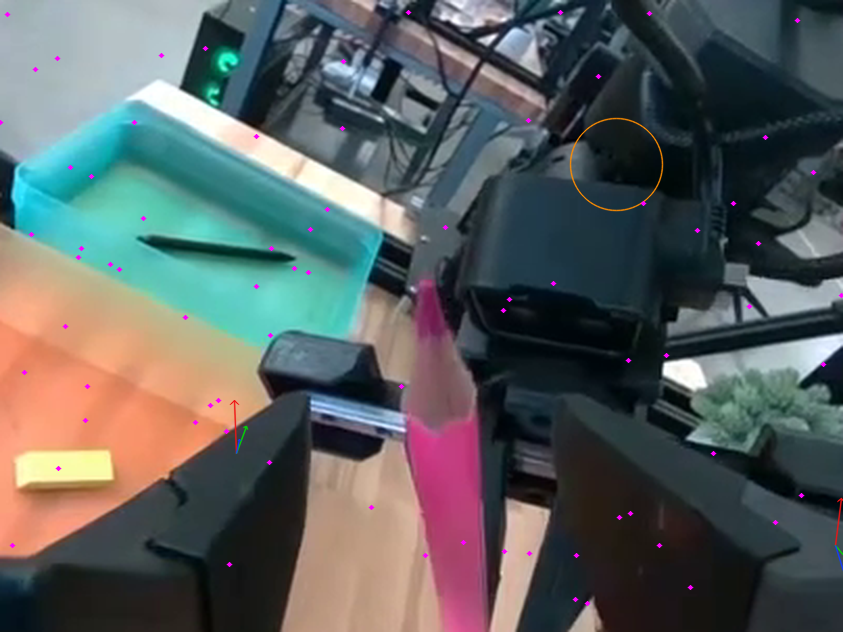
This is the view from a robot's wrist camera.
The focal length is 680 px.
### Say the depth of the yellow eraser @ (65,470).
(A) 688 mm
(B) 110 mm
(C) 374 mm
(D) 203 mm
(C)

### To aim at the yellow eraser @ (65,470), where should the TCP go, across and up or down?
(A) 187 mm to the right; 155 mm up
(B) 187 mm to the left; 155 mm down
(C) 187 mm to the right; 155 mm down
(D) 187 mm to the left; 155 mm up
(B)

